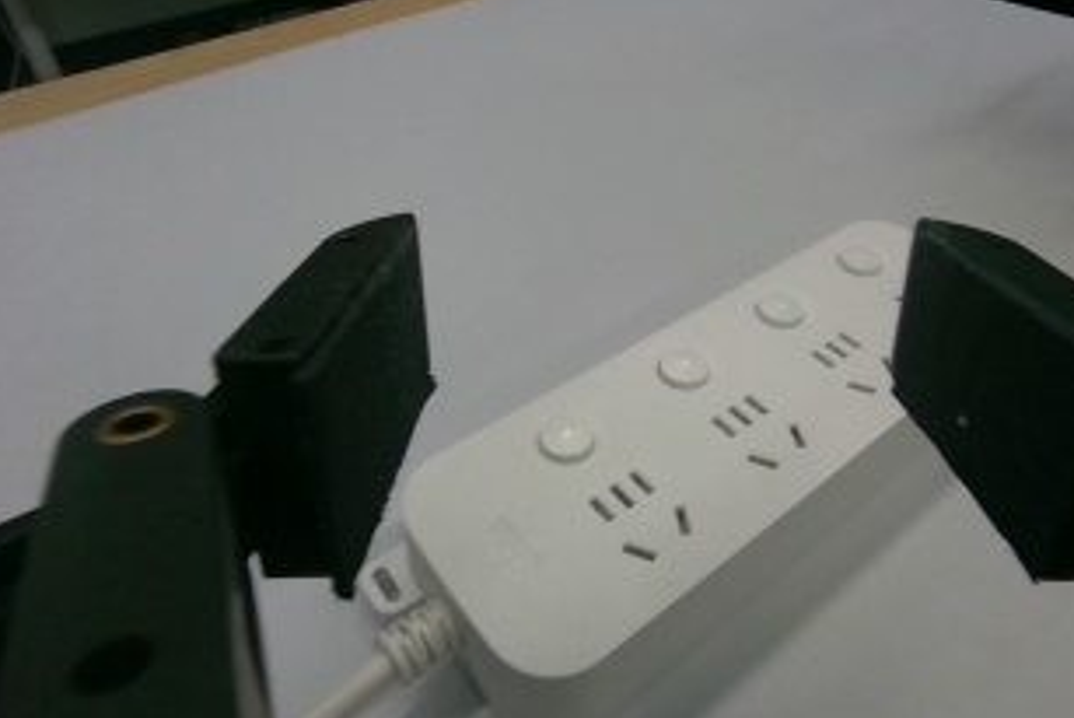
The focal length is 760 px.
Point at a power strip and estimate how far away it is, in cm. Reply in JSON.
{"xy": [610, 516], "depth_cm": 18.4}
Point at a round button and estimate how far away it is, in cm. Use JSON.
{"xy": [683, 366], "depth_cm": 22.1}
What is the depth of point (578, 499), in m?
0.188
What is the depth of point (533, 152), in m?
0.381
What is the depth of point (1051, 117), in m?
0.430
